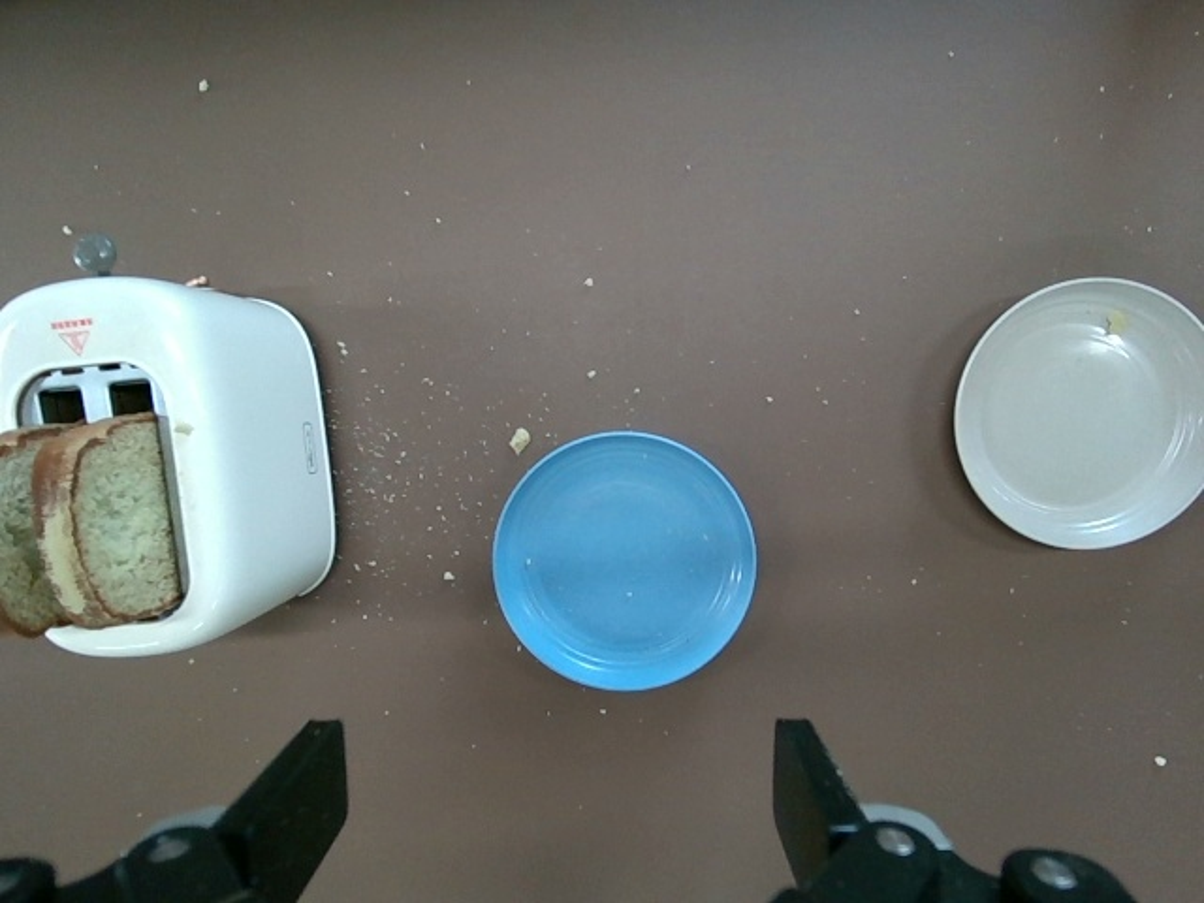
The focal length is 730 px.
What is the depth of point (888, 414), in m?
0.55
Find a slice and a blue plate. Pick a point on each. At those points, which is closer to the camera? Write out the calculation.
Slice: pixel (102, 516), depth ≈ 36.9 cm
Blue plate: pixel (625, 546), depth ≈ 56.3 cm
Depths: 36.9 < 56.3
Closer to the camera: slice
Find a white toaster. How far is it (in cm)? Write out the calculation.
Pixel: (95, 348)
Edge pixels: (143, 278), (191, 646)
Span in pixels = √((191 - 143)² + (646 - 278)²) = 371 px
Actual span ≈ 21.4 cm
Depth = focal length · actual span / span in pixels = 730 · 21.4 / 371 = 42.1 cm
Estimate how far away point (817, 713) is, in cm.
57.5
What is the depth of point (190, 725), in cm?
59.4
